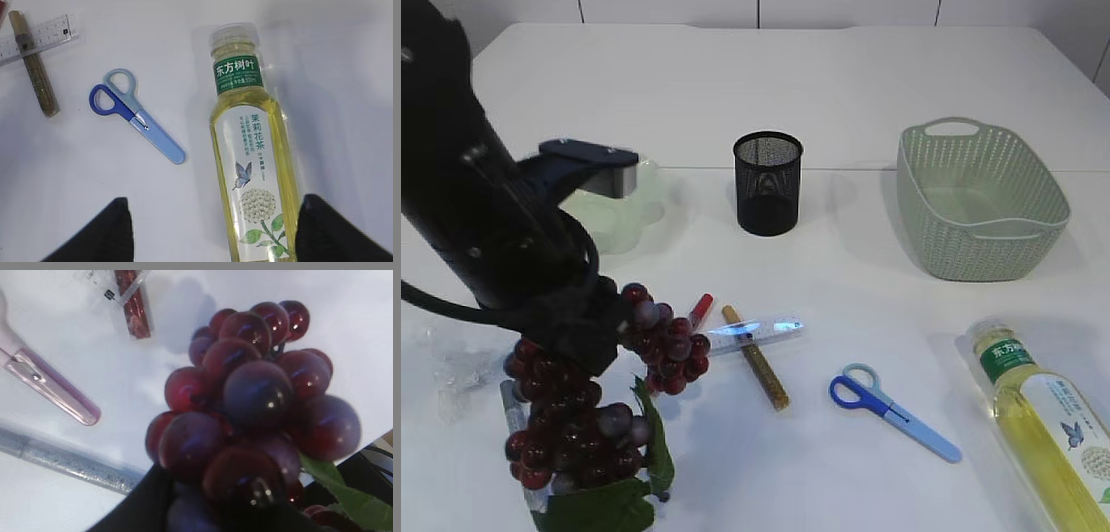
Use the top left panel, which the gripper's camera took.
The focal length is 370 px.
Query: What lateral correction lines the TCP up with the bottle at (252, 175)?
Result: 0.033 m to the right.
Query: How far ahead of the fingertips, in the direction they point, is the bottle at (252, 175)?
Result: 0.145 m.
